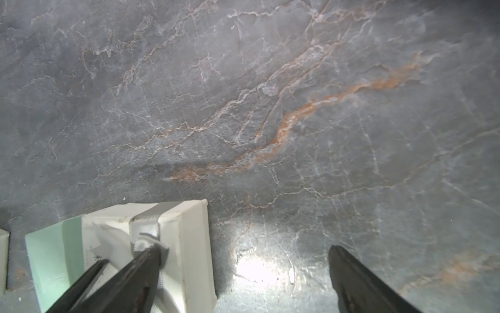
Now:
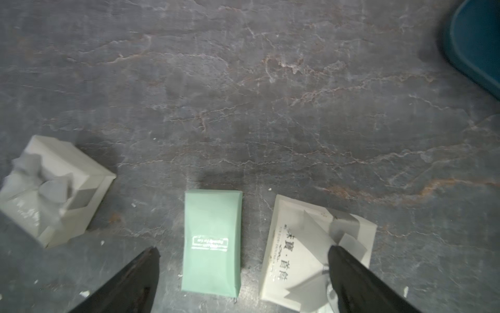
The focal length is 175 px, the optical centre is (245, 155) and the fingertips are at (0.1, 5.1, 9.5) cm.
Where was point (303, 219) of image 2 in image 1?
[102, 232]
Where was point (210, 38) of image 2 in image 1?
[33, 59]
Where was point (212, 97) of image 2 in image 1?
[52, 120]
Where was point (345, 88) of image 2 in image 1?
[160, 46]
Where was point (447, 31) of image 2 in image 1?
out of view
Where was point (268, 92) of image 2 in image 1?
[93, 90]
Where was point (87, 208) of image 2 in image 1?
out of view
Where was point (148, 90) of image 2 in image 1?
[7, 138]
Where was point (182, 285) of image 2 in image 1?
out of view
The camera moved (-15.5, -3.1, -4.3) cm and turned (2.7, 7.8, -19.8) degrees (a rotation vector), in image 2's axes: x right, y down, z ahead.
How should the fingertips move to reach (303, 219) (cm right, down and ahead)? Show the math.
In image 1: (102, 232)
Lens distortion: small
With the camera's turn undone = (102, 232) rotated by (-2.7, -7.8, 19.8) degrees = (31, 187)
Disparity in x = 31 - 303 = -272 px
Pixels from centre = 31 - 245 = -214 px
Depth = (focal length × move right - pixels from centre × move ahead) / disparity = (175 × (-15.5) - (-214) × (-4.3)) / (-272) = (-2712.5 - 920.2) / (-272) = -3632.7 / (-272) = 13.4 cm
Right of the camera ≈ 4.5 cm
Down from the camera ≈ 4.5 cm
From the fingertips = (right, down, depth) - fingertips = (4.5, 4.5, 13.4) - (0.1, 5.1, 9.5) = (4.4, -0.6, 3.9) cm
Would closing now pinch that exact spot? no
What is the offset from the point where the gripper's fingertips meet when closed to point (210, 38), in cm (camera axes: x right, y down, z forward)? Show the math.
In image 1: (33, 59)
Lens distortion: small
With the camera's turn undone = (33, 59) rotated by (-2.7, -7.8, 19.8) degrees = (28, -26)
Disparity in x = 28 - 210 = -182 px
Pixels from centre = 28 - 245 = -217 px
Depth = (focal length × move right - pixels from centre × move ahead) / disparity = (175 × (-15.5) - (-217) × (-4.3)) / (-182) = (-2712.5 - 933.1) / (-182) = -3645.6 / (-182) = 20.0 cm
Right of the camera ≈ -4.0 cm
Down from the camera ≈ -12.5 cm
From the fingertips = (right, down, depth) - fingertips = (-4.0, -12.5, 20.0) - (0.1, 5.1, 9.5) = (-4.1, -17.6, 10.5) cm
Would closing now pinch that exact spot? no
